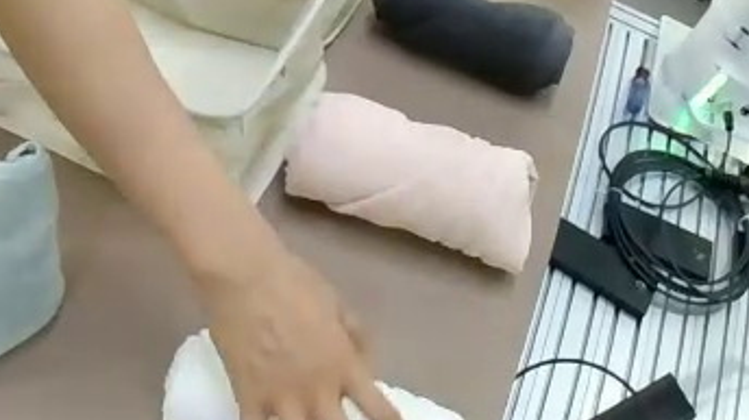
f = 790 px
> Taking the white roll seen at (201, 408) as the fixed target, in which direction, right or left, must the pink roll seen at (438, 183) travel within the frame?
Left
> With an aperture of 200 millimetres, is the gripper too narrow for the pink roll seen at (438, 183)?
No
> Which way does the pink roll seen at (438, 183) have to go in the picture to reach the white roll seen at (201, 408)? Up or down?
Down
